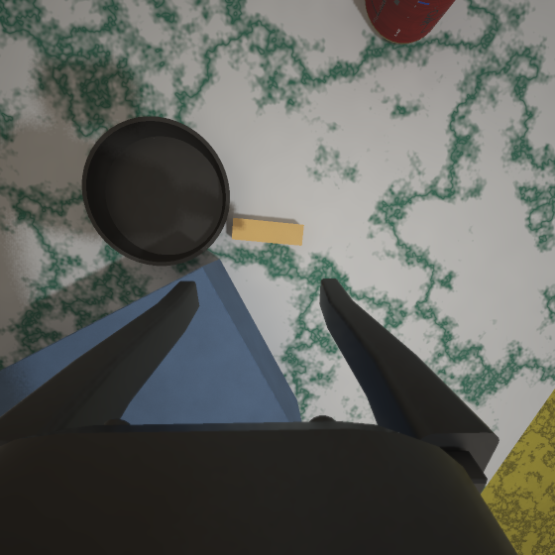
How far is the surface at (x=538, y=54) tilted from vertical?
90 degrees
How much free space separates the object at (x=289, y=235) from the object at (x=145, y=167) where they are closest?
0.005 m
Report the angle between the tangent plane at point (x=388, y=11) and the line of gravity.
0 degrees
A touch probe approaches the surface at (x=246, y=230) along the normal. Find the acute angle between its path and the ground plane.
90 degrees
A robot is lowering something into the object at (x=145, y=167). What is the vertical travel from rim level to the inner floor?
0.017 m
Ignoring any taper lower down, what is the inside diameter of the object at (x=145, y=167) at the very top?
0.121 m
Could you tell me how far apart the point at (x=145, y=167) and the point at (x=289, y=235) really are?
0.150 m
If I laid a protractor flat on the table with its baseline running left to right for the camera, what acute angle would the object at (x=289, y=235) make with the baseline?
5 degrees
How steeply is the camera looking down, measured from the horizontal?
81 degrees
